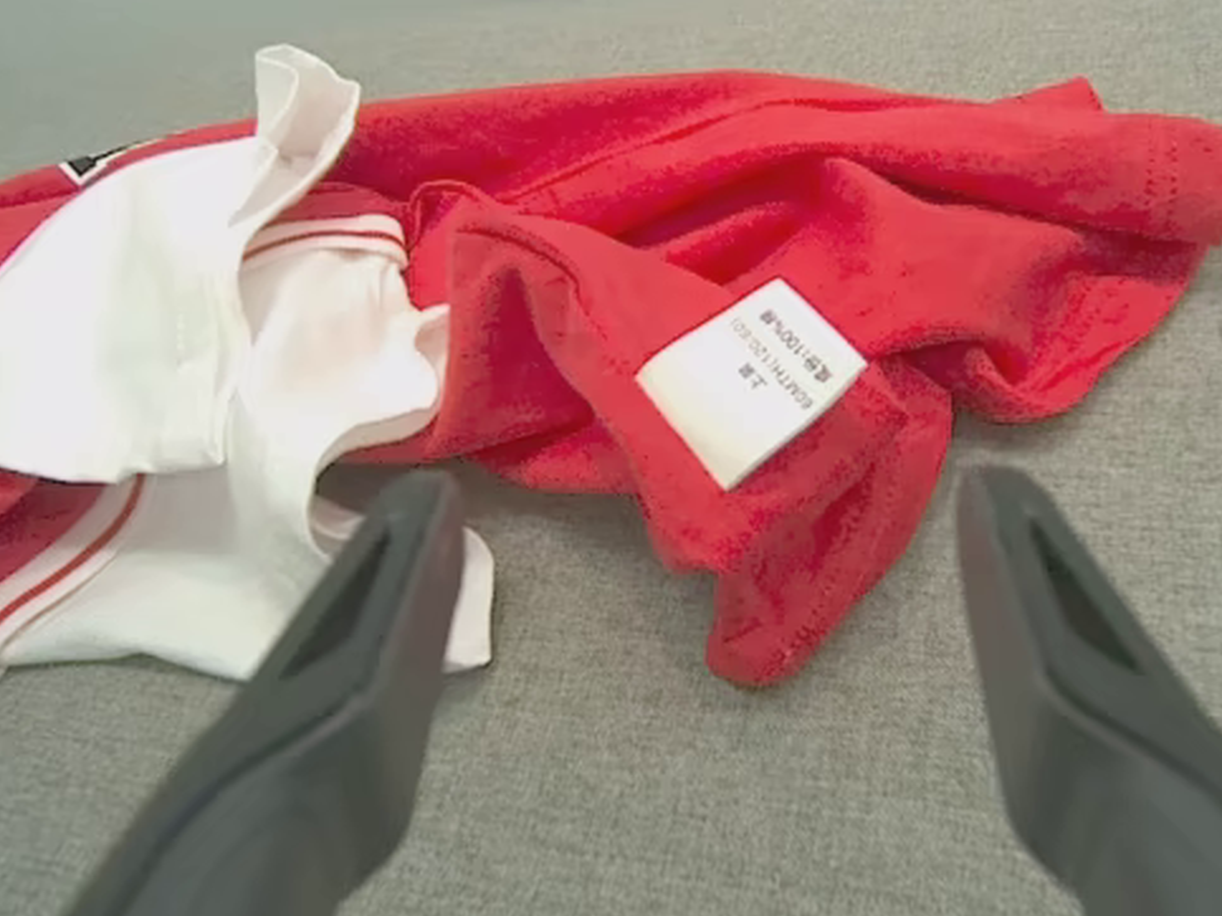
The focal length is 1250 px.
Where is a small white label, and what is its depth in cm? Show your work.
Pixel: (747, 378)
Endpoints: (679, 432), (821, 318)
Size in the image = sqrt((821 - 679)**2 + (432 - 318)**2) = 182 px
Real size ~ 3.2 cm
Depth = focal length * real size / size in the image = 1250 * 3.2 / 182 = 22.0 cm
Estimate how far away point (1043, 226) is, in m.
0.28
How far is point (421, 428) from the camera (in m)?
0.26
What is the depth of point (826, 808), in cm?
22.0
